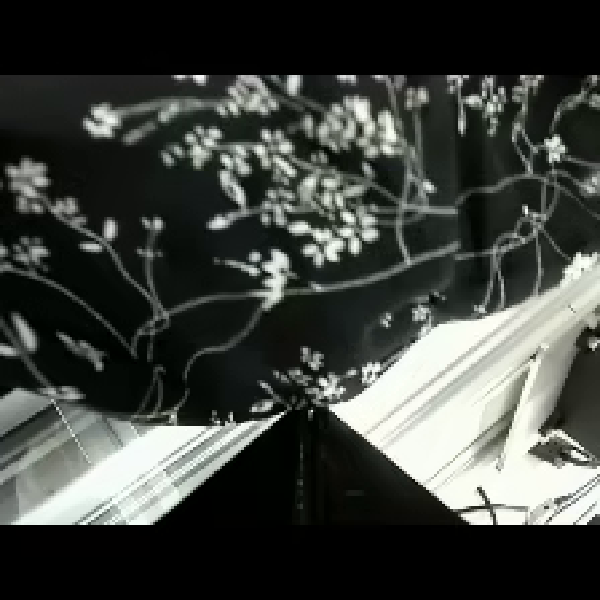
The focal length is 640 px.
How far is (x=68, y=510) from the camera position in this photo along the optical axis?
218 millimetres

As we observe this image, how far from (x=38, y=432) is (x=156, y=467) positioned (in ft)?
0.177

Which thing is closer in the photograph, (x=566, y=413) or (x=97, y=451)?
(x=97, y=451)

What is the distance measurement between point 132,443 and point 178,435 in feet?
0.058

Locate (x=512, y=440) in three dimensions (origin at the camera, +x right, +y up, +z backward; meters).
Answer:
(0.139, -0.077, -0.386)

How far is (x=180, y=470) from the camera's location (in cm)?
24.2

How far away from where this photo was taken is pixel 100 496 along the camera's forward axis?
22.5 centimetres

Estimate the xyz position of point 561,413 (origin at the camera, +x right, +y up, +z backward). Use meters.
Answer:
(0.166, -0.060, -0.383)

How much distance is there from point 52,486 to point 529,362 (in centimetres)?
25.1

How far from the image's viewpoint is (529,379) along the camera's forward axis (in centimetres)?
34.6

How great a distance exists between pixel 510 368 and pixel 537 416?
6.4 centimetres

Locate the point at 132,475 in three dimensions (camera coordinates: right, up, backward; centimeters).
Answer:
(-5.4, -5.8, -22.8)

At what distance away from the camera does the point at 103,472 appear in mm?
219

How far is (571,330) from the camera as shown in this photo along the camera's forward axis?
34.7 cm

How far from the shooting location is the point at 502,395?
14.03 inches

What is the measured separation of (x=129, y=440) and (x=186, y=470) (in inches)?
1.31

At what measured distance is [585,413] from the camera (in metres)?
0.366

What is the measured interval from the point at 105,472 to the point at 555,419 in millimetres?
280

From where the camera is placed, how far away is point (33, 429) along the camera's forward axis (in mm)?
190
